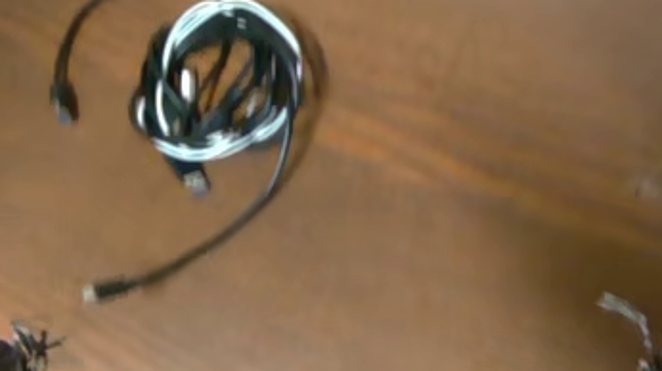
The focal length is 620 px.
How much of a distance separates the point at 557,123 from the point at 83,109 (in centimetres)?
32.4

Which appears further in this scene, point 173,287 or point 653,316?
point 173,287

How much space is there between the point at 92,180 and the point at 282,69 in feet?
0.484

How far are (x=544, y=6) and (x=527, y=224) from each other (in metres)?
0.165

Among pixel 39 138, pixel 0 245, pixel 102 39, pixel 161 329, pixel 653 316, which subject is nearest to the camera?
pixel 653 316

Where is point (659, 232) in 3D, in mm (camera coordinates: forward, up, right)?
(359, -27, 189)

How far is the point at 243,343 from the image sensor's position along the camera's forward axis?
0.359 m

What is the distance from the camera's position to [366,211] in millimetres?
384

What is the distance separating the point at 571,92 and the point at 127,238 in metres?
0.300

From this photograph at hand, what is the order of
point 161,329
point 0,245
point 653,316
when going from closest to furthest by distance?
point 653,316
point 161,329
point 0,245

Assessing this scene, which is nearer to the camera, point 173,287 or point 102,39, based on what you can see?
point 173,287

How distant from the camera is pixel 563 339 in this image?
34.1 centimetres

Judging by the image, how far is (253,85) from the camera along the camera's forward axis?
15.62 inches

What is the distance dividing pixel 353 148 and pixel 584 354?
180 millimetres

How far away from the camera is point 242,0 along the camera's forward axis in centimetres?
41.3

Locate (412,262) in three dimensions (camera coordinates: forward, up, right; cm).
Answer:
(36.7, -4.5, 4.8)

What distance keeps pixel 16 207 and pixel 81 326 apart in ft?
0.327

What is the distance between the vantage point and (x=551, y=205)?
14.67 inches

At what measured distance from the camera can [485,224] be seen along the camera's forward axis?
1.220 feet

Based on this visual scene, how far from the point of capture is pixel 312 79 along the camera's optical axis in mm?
428

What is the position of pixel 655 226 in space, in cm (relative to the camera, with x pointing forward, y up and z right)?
(36.0, -2.4, 18.7)

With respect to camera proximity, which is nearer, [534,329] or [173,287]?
[534,329]

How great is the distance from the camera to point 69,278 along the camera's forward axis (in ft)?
1.270
